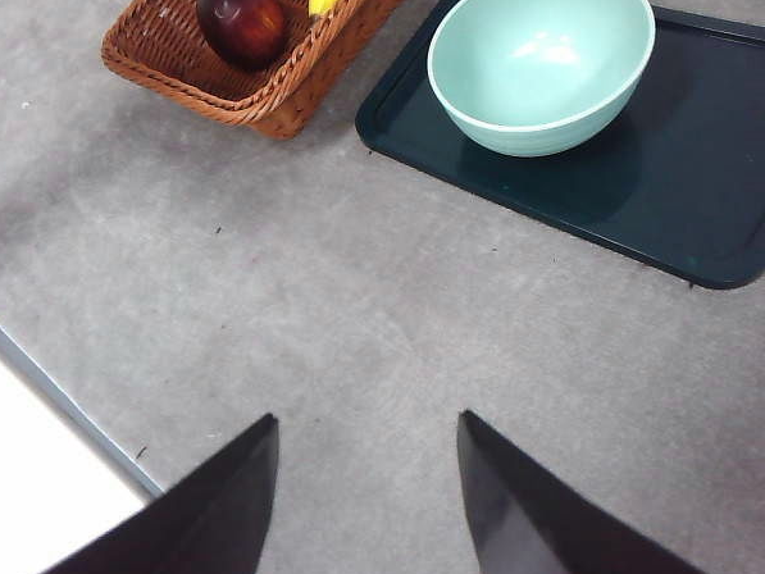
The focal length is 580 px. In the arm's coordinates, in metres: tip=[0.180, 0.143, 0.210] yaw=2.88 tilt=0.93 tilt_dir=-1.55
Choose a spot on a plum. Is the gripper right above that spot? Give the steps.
Plum: at (242, 23)
Going straight down, the gripper lands at: (502, 535)
Error right in the picture ~ -0.138 m
Error up in the picture ~ 0.343 m
Picture right, in the arm's axes = (cos(yaw), sin(yaw)) = (cos(2.88), sin(2.88)) = (-0.966, 0.259)
Picture up, in the arm's axes = (-sin(yaw), cos(yaw)) = (-0.259, -0.966)
Move = error right * picture right + error up * picture up = -0.138 * (-0.966, 0.259) + 0.343 * (-0.259, -0.966) = (0.044, -0.367) m
New position = tip + move = (0.180, 0.143) + (0.044, -0.367) = (0.224, -0.224) m
Distance to move = sqrt(0.044**2 + (-0.367)**2) = 0.370 m
Lined up (within 0.02 m)? 0.370 >= 0.02, so no
